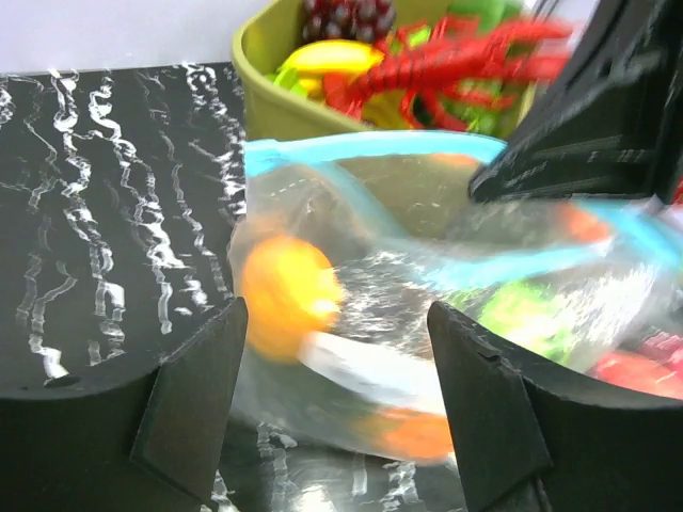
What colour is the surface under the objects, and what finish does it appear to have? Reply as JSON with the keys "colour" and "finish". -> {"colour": "black with white streaks", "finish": "glossy"}
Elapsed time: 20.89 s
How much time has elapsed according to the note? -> 20.89 s
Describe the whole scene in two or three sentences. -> Black gripper parts frame a clear plastic bag with blue edging that holds an orange round item and other colourful things. Behind it, a container is filled with a red lobster and other items that look like toy food. A pale wall is visible at the back.
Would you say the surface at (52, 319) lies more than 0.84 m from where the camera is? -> No.
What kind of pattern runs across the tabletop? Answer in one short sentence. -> Jagged, wavy white lines like marble veins run across it.
